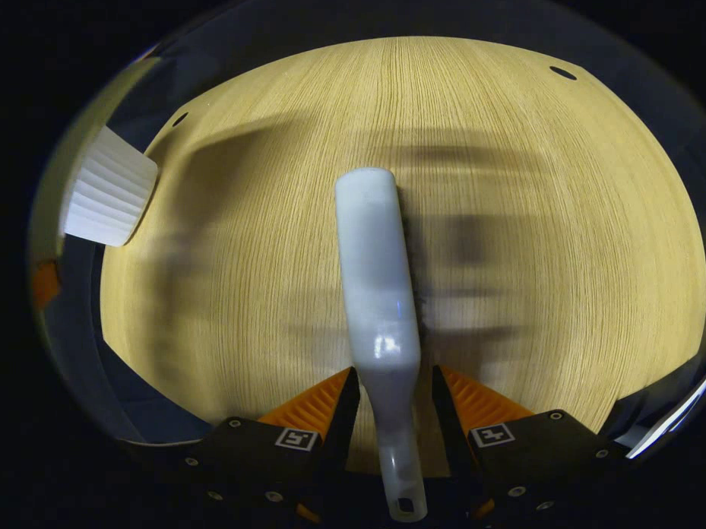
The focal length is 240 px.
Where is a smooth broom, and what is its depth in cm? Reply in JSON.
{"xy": [378, 274], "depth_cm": 11.7}
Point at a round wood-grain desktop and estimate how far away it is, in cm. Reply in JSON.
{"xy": [545, 235], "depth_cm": 14.7}
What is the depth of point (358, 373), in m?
0.120
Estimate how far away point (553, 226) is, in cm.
14.7
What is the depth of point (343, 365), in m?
0.149
